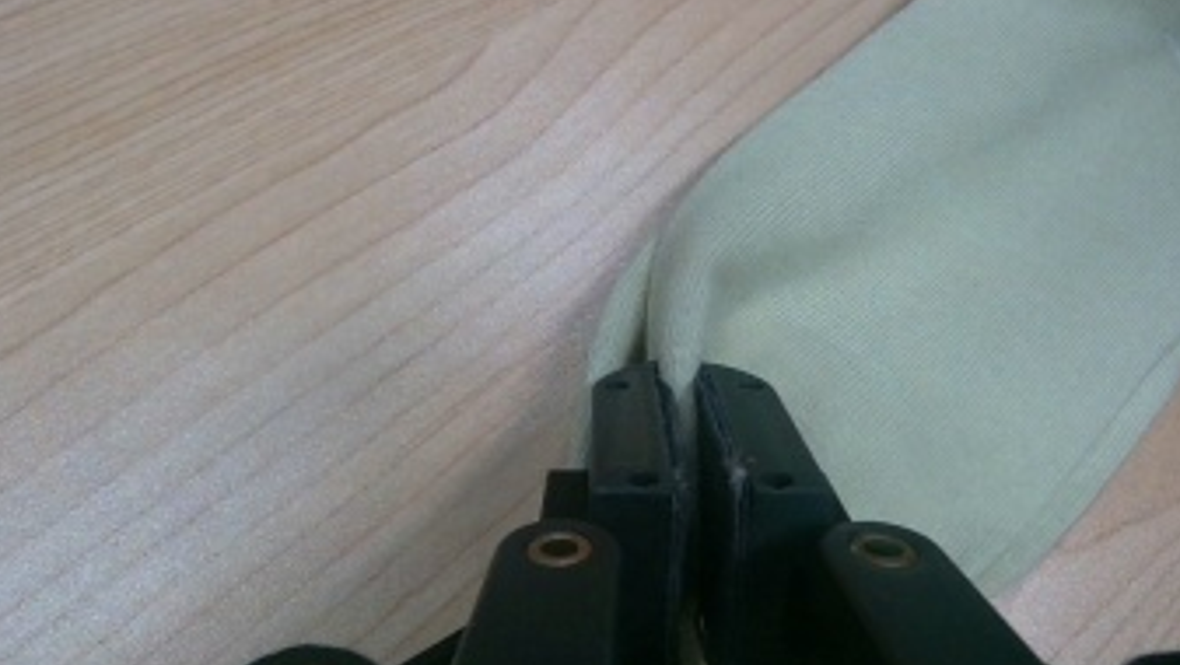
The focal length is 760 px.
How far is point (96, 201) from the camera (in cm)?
11.7
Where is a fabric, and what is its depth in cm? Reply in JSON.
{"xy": [964, 250], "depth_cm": 12.4}
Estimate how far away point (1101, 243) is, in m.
0.131
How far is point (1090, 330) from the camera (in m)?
0.122
